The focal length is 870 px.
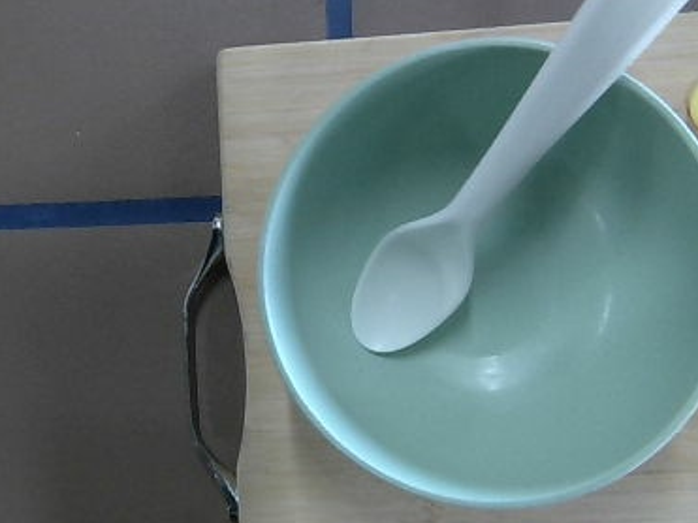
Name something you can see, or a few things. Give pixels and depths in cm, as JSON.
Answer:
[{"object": "green bowl", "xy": [554, 300], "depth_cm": 29.6}]

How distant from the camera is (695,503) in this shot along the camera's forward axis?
320mm

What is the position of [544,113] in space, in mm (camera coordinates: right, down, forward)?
(56, -42, 253)

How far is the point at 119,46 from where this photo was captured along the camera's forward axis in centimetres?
34.5

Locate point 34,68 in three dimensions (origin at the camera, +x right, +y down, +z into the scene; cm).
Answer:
(-12.6, -7.8, 34.6)

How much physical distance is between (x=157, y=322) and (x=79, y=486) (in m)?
0.072

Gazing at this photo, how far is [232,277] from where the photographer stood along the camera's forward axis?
32.8 centimetres

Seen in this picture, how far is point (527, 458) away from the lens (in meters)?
0.269

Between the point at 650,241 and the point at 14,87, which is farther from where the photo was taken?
the point at 14,87

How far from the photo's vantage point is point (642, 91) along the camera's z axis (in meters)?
0.254

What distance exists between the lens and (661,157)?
26.2cm

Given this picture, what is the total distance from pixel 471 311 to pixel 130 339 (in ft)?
0.446

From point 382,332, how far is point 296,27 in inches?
5.12

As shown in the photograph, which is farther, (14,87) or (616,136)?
(14,87)

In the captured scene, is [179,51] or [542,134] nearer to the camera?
[542,134]

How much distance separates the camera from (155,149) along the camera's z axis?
13.54 inches

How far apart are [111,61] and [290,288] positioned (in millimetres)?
138

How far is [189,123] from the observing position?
34.4 cm
